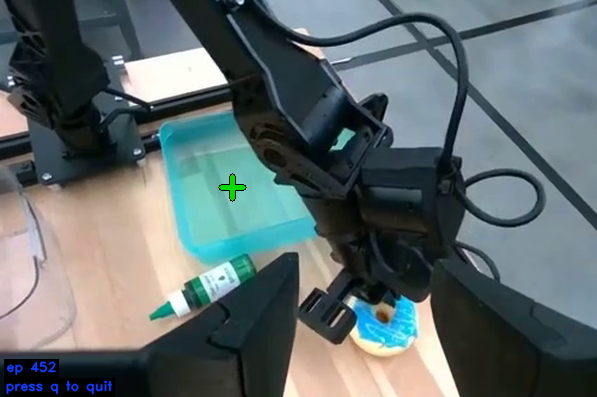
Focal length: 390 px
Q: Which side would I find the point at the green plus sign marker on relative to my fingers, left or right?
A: left
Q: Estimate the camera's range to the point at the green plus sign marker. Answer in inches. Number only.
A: 20.9
